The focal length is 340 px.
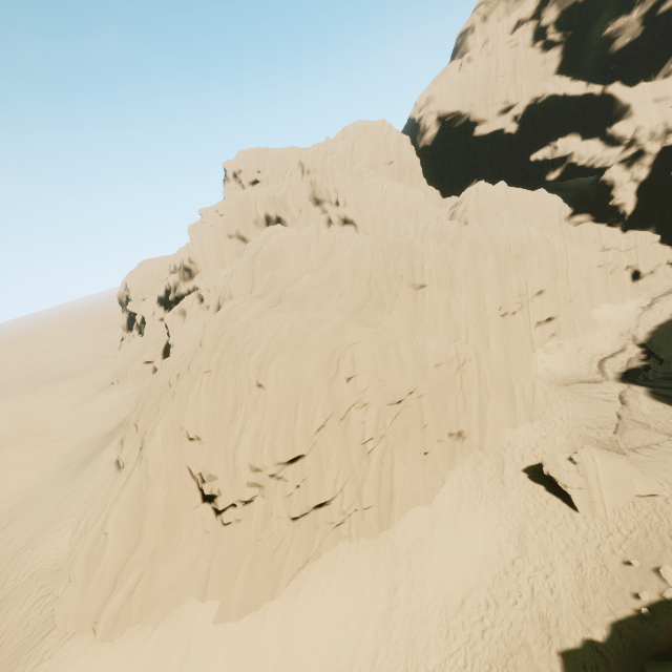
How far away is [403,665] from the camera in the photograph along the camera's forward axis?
40.8 feet

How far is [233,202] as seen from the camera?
40.3 meters

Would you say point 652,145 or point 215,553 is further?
point 652,145

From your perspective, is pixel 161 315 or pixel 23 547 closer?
pixel 23 547

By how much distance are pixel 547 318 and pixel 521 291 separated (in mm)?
3738

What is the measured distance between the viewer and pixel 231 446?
14.8 meters

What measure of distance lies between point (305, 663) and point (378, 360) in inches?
505

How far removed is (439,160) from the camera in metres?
50.6

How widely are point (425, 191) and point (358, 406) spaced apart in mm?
39110

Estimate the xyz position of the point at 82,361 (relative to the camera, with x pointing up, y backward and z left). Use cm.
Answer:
(-535, -6994, 5278)

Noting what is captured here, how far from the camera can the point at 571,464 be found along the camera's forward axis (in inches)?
680

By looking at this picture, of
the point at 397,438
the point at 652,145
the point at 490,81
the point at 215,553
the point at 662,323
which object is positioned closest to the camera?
the point at 215,553

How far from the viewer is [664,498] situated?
15656 millimetres

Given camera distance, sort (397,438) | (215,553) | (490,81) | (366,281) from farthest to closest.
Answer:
(490,81) → (366,281) → (397,438) → (215,553)

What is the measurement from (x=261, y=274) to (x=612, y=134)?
42.5 metres

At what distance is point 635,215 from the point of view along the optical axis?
36781 millimetres

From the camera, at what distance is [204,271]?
40594mm

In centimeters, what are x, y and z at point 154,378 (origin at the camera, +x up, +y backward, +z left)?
(-283, -2236, 1205)

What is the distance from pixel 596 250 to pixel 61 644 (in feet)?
169

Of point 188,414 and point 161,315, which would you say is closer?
point 188,414

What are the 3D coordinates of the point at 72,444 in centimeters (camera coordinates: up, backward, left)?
(-974, -3012, 2358)

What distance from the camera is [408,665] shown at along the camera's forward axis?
12.4 m

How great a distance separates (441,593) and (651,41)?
5449 centimetres
